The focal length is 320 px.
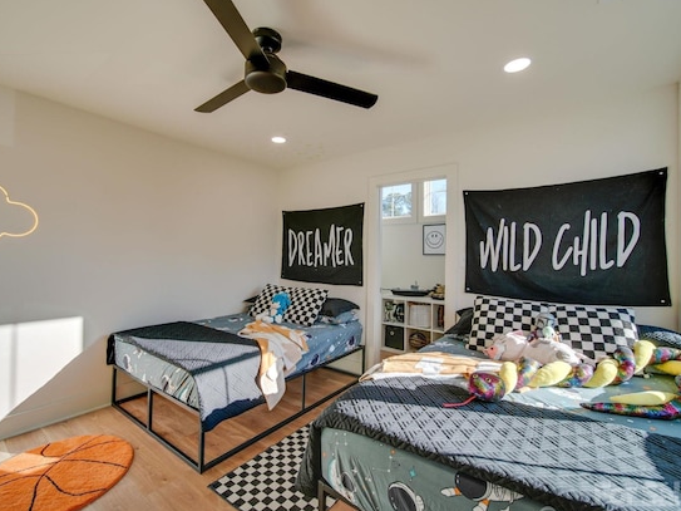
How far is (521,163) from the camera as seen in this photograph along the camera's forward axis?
274 centimetres

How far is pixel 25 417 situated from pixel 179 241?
5.81 ft

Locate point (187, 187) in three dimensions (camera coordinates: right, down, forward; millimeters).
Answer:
(-1603, -705, 3253)

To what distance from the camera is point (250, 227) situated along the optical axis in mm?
3932

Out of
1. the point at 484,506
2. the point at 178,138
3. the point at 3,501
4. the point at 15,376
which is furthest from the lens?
the point at 178,138

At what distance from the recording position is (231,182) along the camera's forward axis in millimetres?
3689

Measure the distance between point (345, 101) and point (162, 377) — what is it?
213 centimetres

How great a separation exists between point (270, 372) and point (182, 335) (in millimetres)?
884

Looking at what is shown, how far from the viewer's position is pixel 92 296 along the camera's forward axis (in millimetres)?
2565

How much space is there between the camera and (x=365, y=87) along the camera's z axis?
7.29 feet

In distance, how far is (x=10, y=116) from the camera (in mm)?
2171

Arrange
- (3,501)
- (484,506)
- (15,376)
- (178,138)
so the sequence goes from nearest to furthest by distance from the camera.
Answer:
(484,506)
(3,501)
(15,376)
(178,138)

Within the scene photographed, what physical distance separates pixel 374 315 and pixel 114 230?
262cm

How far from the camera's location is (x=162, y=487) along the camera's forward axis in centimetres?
177

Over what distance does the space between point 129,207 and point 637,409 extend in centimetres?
361

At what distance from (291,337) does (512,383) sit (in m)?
1.69

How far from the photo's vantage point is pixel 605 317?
2.13 metres

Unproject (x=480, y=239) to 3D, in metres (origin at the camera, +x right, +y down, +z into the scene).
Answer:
(1.20, -0.14, 2.85)

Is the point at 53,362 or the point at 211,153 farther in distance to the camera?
the point at 211,153

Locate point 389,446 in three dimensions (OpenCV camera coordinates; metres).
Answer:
(0.17, 0.69, 1.18)

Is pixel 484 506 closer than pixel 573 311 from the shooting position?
Yes

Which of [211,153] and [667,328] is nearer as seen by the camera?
[667,328]

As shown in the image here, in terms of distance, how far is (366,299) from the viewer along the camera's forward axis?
3536 mm
